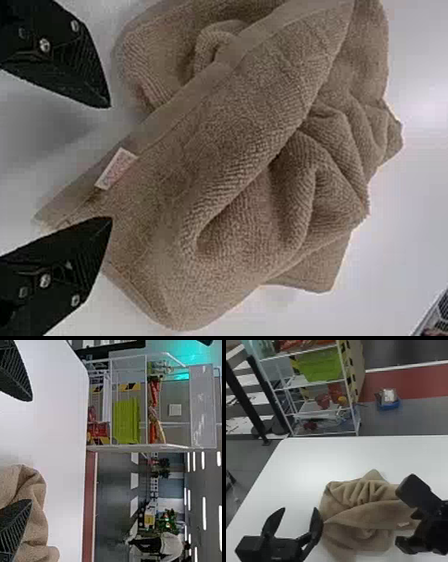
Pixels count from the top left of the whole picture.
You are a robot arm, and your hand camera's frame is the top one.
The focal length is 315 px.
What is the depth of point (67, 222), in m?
0.193
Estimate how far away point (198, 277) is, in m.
0.156
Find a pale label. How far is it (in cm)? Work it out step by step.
Location: (116, 168)
Edges: (102, 188), (129, 150)
Apparent size = √((129 − 102)² + (188 − 150)²) = 47 px
Real size ≈ 3.0 cm
Depth = focal length × real size ÷ apparent size = 315 × 3.0 ÷ 47 = 20.1 cm
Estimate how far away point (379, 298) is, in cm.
36.6
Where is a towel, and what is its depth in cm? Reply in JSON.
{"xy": [240, 155], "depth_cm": 16.4}
